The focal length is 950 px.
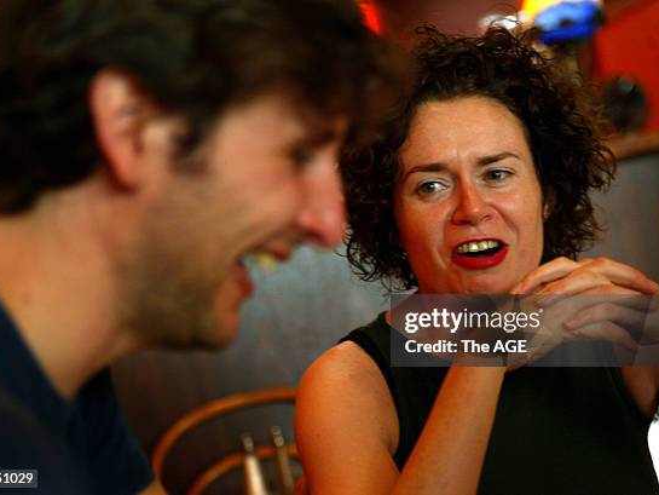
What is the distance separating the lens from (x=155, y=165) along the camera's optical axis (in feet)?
2.61

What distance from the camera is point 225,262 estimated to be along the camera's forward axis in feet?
2.73

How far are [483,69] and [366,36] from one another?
516 mm

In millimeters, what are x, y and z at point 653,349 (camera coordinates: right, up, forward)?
(427, -134, 1260)

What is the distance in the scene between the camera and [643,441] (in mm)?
1270

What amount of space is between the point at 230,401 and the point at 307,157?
1.11 meters

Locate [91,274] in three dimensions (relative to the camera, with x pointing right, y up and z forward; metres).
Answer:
(-0.20, -0.02, 0.79)

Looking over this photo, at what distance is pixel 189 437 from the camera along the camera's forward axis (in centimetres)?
189

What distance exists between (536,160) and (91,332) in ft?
2.56

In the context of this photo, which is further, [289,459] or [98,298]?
[289,459]

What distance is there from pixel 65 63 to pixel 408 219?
659 mm

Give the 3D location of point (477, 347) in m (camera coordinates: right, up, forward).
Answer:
(0.19, -0.13, 1.21)

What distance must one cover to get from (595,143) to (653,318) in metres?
0.32

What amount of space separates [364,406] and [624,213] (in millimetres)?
1067

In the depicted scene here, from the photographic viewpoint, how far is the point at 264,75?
79 centimetres

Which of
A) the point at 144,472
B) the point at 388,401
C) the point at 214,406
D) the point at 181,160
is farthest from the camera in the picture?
the point at 214,406

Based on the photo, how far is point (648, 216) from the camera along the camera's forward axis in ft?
6.84

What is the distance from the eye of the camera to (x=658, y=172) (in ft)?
6.88

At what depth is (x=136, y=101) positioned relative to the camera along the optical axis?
78 cm

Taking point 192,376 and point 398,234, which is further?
point 192,376

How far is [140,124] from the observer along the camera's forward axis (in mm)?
778

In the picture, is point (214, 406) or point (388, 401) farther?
point (214, 406)

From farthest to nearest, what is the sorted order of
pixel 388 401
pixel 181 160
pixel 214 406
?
1. pixel 214 406
2. pixel 388 401
3. pixel 181 160
